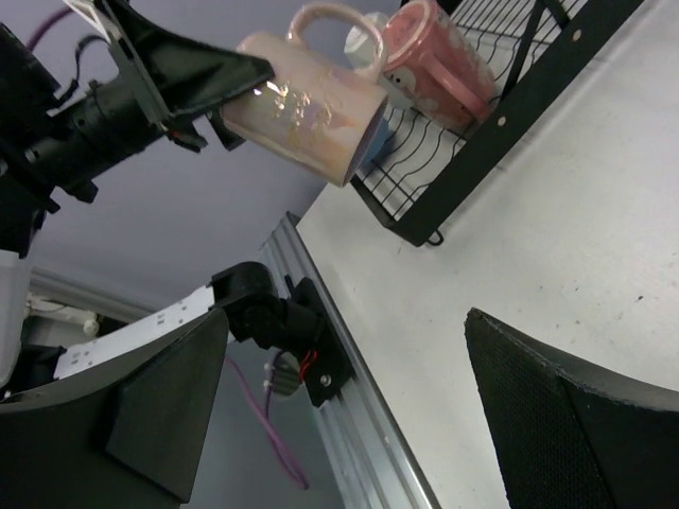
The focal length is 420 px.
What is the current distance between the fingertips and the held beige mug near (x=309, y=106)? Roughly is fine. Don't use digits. two hundred one millimetres
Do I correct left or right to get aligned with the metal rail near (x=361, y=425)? right
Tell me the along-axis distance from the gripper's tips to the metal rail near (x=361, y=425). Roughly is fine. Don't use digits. sixty-seven millimetres
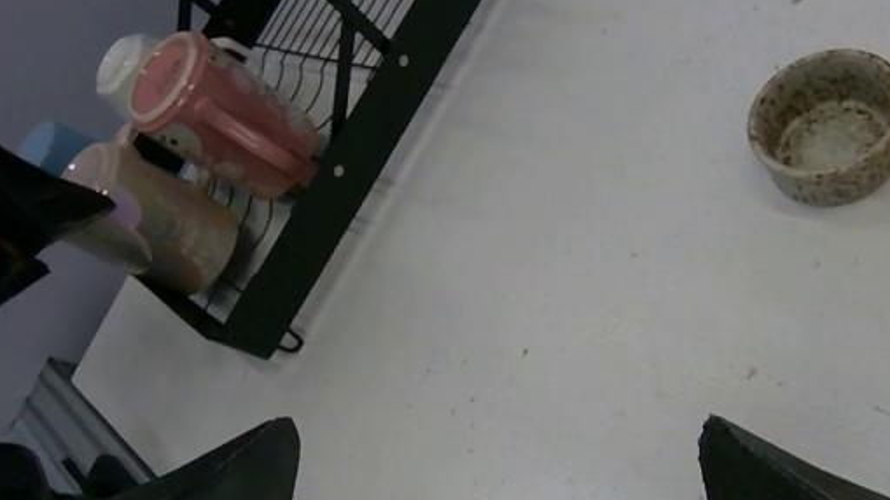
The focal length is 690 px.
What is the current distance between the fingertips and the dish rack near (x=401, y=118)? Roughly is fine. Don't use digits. four hundred fourteen millimetres
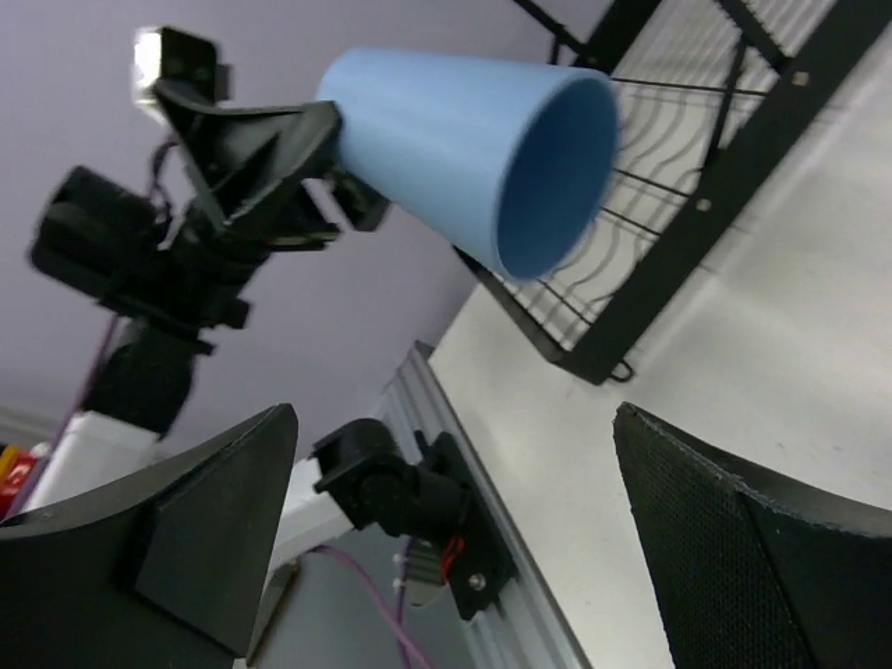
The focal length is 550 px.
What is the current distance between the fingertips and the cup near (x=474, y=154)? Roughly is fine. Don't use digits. one hundred five millimetres
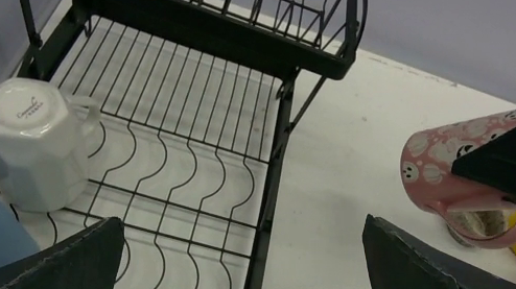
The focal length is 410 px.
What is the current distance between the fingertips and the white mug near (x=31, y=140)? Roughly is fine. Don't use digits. two hundred thirty-eight millimetres
